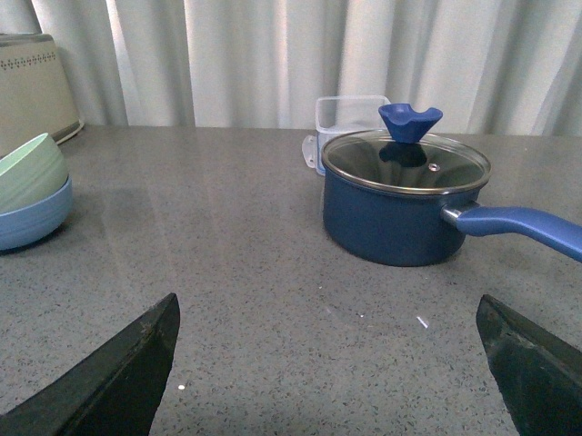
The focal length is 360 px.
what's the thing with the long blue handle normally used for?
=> It's normally used for cooking food on a stove.
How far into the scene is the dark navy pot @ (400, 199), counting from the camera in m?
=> 0.322 metres from the camera.
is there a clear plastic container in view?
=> Yes, a clear container is sitting near the back edge of the surface.
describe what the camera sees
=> A speckled gray surface holds a navy lidded pot with a blue handle, stacked bowls at the left, a clear container and a beige object at the back left, with dark gripper fingers in the foreground and a white curtain behind.
